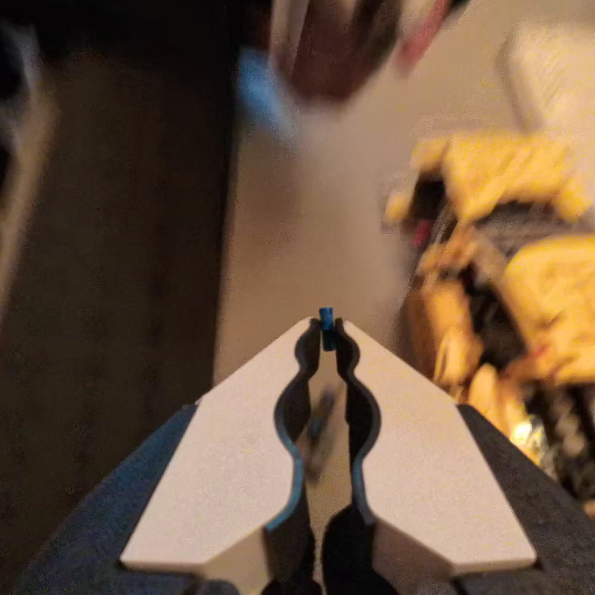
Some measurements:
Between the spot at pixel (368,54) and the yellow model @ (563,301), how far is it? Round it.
0.14 m
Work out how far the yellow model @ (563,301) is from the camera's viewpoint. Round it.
The camera is 0.16 m from the yellow model @ (563,301).
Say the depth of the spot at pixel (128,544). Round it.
The depth is 0.06 m.
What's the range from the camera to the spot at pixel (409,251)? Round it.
I'd say 0.26 m.
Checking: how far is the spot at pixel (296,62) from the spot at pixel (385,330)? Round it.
Roughly 0.14 m in a straight line.
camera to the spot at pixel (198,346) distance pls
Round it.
Roughly 0.22 m.
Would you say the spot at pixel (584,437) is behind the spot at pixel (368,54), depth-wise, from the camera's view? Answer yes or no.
no
